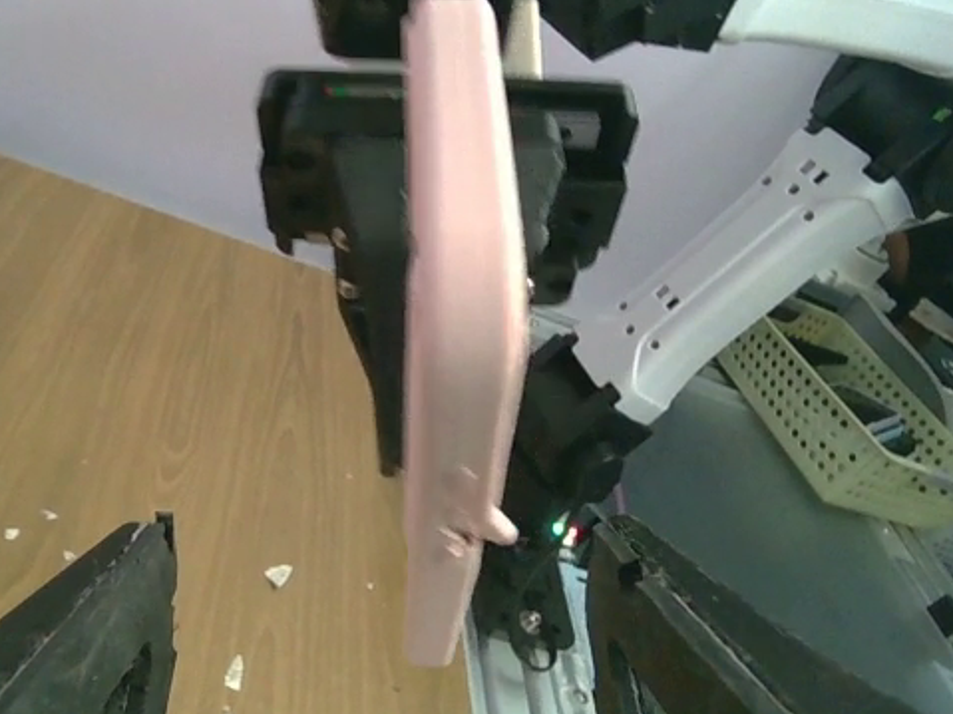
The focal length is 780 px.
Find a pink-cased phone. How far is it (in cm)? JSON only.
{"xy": [466, 273], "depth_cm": 9.0}
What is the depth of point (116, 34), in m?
0.662
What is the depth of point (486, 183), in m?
0.097
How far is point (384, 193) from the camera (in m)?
0.187
